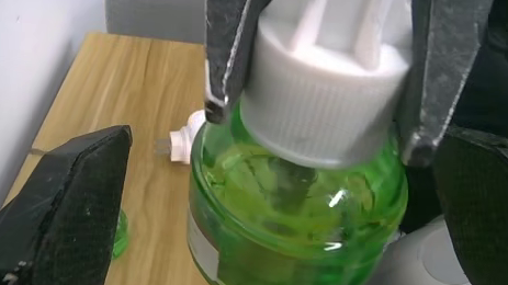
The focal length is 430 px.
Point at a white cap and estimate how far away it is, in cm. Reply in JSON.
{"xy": [331, 58], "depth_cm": 7.1}
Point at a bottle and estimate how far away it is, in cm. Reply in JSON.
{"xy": [300, 194], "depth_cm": 8.7}
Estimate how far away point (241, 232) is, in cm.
9.2
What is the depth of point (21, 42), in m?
0.396
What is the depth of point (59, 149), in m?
0.084
